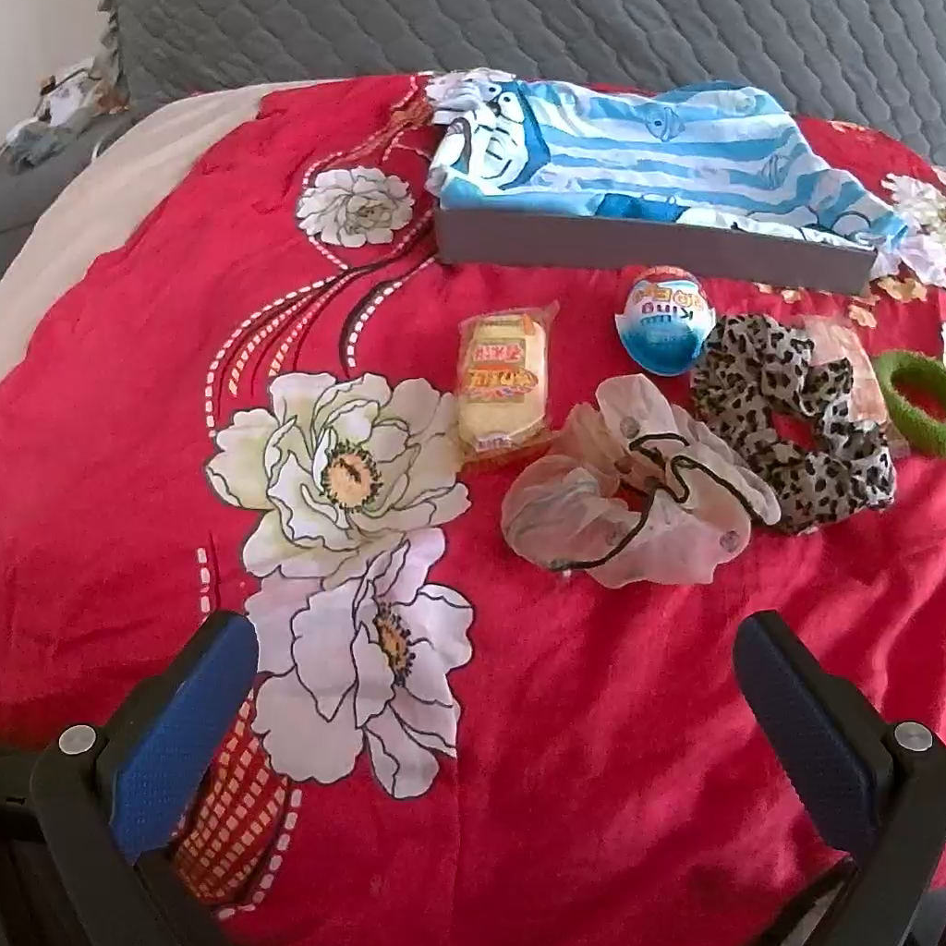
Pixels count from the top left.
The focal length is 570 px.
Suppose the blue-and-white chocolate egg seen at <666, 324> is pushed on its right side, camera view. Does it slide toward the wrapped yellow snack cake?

yes

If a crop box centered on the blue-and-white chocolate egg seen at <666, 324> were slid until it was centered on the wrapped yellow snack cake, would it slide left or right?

left

